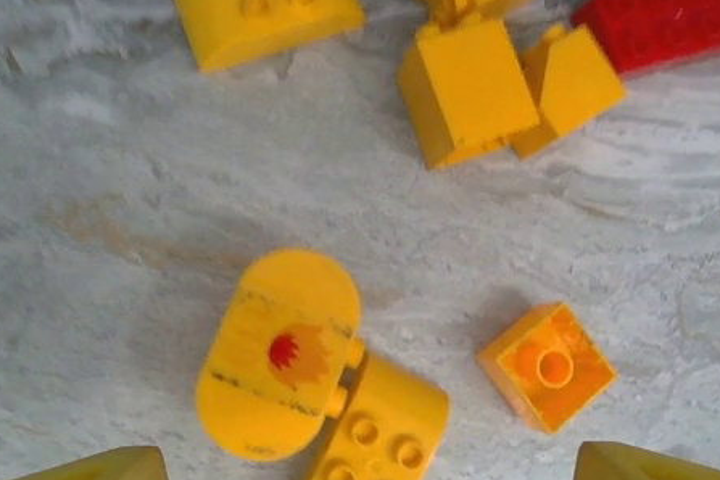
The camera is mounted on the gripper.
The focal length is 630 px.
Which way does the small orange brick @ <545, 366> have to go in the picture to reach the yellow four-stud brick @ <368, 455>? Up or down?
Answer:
Down
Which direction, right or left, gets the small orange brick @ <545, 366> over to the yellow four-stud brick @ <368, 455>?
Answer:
Left
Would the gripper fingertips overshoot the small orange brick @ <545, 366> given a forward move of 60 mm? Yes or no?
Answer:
No
